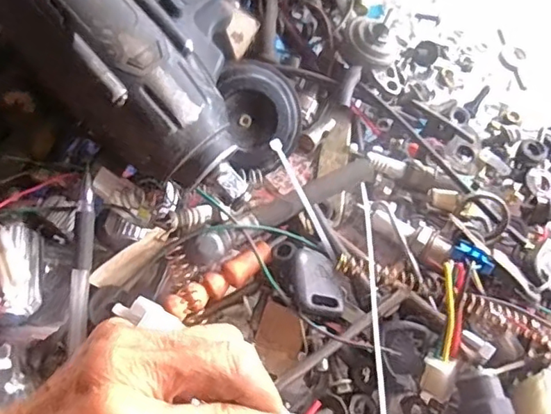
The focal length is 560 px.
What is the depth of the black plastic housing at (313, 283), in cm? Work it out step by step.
Endpoints: (317, 250), (317, 318)
Actual size ≈ 3.5 cm
Size in the image = 318 - 250 = 68 px
Depth = focal length * actual size / size in the image = 560 * 3.5 / 68 = 28.8 cm
